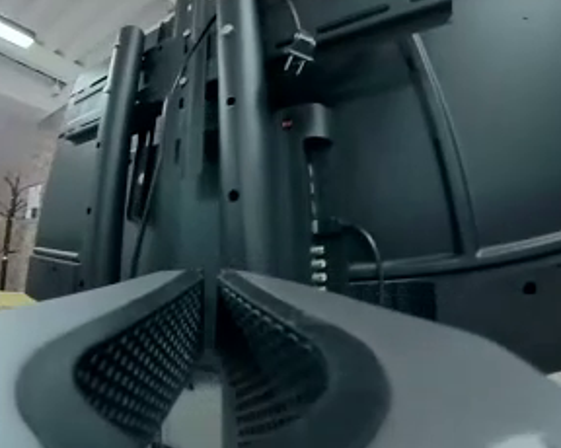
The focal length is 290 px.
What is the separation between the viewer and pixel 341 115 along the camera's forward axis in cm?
32.6

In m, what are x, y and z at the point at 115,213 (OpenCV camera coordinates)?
(-0.195, -0.004, 0.322)

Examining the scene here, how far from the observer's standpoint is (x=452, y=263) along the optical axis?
0.861 ft

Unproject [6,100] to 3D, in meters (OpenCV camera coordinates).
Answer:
(-2.641, -1.027, 1.899)

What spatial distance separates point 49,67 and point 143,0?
123.4 cm

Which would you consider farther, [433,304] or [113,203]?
[113,203]

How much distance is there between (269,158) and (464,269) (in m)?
0.199

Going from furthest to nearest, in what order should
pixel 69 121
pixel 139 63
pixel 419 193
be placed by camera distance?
pixel 69 121 > pixel 139 63 > pixel 419 193

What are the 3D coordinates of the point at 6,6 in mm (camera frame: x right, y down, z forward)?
(-2066, -1518, 1188)

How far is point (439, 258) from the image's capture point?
270mm

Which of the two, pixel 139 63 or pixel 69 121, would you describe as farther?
pixel 69 121

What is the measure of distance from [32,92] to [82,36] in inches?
36.10

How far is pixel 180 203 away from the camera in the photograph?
1.198ft

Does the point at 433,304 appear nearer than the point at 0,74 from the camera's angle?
Yes

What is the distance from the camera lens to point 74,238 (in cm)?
49.0

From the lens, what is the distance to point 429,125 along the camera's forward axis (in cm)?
28.7

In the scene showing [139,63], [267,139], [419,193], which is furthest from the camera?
[139,63]

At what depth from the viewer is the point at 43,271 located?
1.699 ft

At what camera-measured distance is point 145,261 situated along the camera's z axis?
0.372 meters

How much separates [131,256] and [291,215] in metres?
0.249

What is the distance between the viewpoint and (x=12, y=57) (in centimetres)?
170.1

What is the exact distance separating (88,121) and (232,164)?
0.366 m

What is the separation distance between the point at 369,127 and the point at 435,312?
0.192m
